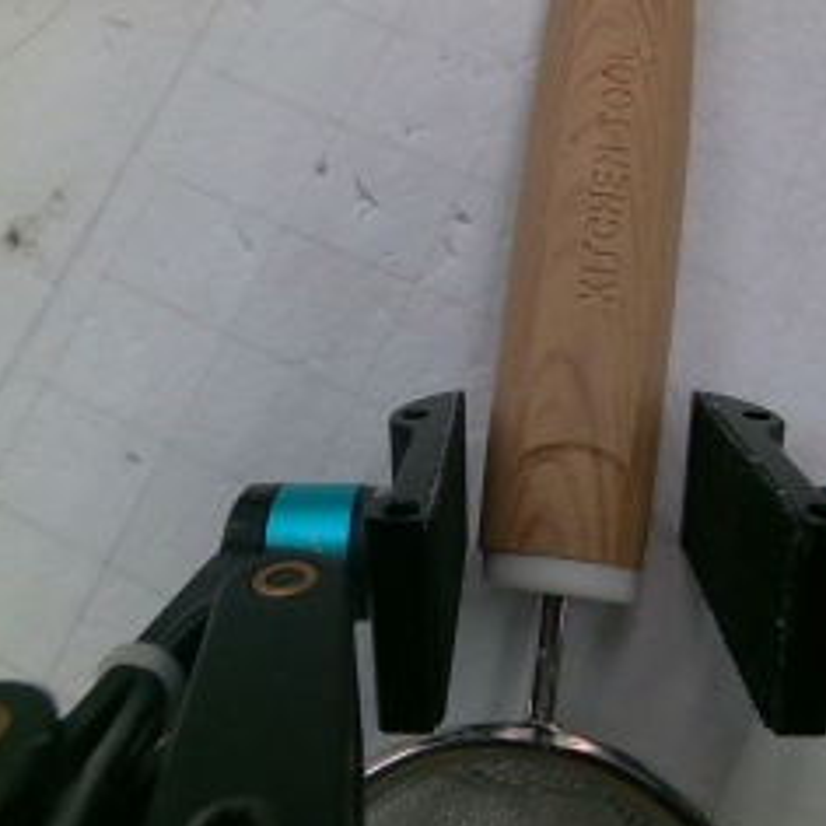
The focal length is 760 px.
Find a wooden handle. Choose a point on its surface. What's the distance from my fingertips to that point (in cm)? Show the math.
Where the fingertips would meet: pixel (569, 470), depth ≈ 11.4 cm
Wooden handle: pixel (589, 309), depth ≈ 8.7 cm
Forward = object depth - fingertip depth = 8.7 - 11.4 = -2.7 cm
Right of the fingertips ≈ 0.0 cm
Down from the fingertips ≈ -2.0 cm
Distance = √(forward² + right² + down²) = √((-2.7)² + 0.0² + (-2.0)²) = 3.4 cm
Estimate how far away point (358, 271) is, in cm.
12.1
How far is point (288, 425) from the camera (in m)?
0.12
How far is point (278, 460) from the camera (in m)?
0.12
